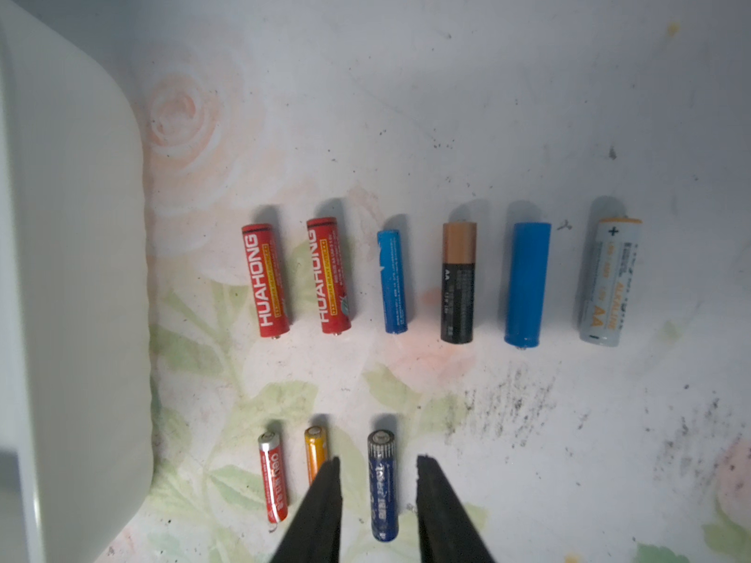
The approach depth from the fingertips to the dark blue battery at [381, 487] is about three centimetres.
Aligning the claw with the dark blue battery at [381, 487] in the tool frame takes one centimetre to the right and six centimetres down.
